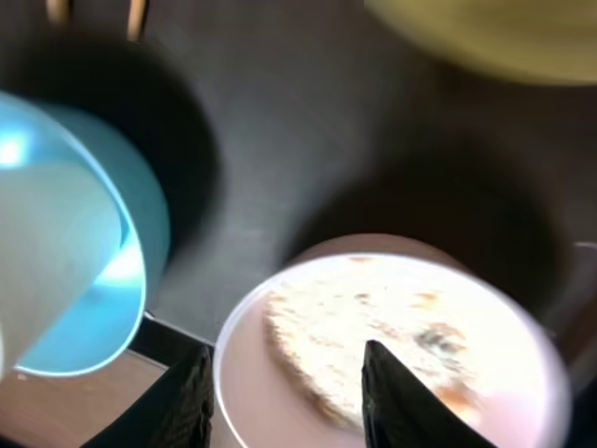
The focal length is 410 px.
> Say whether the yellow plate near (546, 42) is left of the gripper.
nope
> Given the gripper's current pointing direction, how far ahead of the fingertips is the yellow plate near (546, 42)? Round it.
Around 8 cm to go.
